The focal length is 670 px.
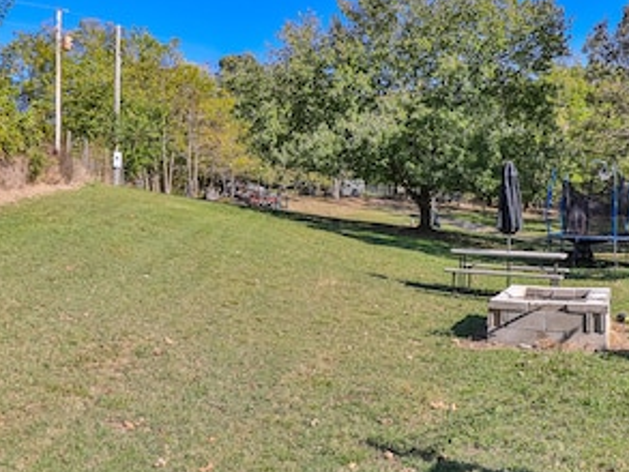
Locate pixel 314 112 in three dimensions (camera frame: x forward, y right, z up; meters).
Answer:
(21.59, 0.02, 4.05)

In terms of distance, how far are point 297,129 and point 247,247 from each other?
1001cm

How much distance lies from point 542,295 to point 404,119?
1240 centimetres

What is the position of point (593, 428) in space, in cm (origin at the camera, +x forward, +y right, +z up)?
(454, 191, -131)

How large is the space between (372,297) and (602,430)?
17.7ft

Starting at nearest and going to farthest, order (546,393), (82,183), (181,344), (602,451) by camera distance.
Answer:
(602,451), (546,393), (181,344), (82,183)

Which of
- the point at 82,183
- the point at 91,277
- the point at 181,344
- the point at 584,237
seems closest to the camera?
the point at 181,344

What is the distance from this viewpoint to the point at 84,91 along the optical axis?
85.0 feet

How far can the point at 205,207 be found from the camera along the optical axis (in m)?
20.4

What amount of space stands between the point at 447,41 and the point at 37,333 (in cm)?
1698

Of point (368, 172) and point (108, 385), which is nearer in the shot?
point (108, 385)

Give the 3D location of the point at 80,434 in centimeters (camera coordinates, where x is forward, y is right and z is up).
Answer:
(446, -152, -129)

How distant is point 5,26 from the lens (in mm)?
16234

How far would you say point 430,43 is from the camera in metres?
20.3

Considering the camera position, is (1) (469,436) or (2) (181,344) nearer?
(1) (469,436)

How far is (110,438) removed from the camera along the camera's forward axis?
4417mm

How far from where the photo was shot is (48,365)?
225 inches

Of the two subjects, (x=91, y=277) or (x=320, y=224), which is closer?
(x=91, y=277)

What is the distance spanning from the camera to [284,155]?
2170 centimetres

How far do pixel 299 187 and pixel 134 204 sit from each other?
30979mm

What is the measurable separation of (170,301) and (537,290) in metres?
4.59

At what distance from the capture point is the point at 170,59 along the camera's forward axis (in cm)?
3336

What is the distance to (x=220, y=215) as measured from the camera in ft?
59.8
